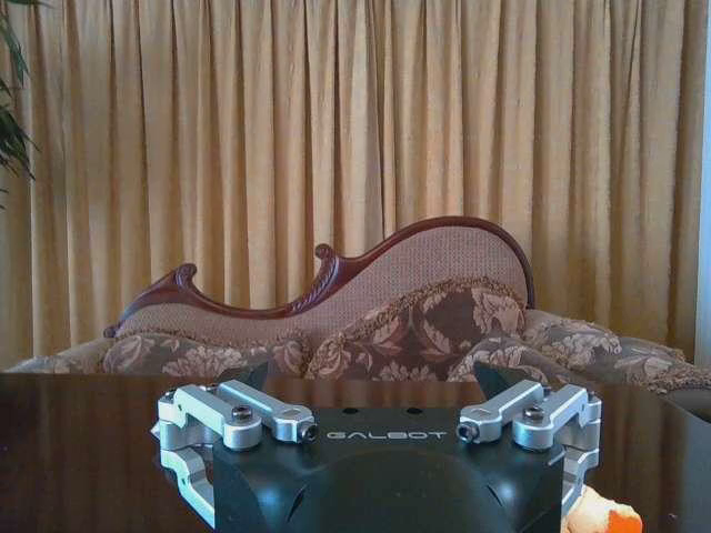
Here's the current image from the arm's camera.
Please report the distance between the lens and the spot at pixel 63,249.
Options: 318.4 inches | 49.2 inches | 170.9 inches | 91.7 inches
91.7 inches
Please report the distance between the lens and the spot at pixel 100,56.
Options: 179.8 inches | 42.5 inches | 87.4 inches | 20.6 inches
87.4 inches
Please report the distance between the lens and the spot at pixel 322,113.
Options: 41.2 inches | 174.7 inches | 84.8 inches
84.8 inches
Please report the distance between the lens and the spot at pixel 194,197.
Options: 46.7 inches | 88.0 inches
88.0 inches
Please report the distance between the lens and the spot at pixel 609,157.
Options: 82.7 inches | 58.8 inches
82.7 inches
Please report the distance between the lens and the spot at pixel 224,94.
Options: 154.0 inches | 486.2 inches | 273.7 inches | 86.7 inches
86.7 inches
